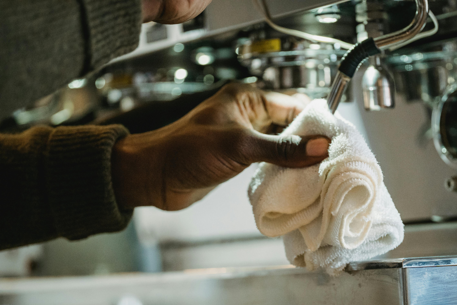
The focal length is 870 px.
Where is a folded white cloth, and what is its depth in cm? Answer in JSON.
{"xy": [327, 198], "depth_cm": 77.2}
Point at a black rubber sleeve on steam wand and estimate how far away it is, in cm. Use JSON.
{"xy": [358, 56], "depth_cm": 86.4}
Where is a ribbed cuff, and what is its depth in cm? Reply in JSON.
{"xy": [82, 180], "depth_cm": 87.1}
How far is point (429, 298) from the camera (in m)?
0.767
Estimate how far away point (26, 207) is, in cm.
88.5
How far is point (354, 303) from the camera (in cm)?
81.1
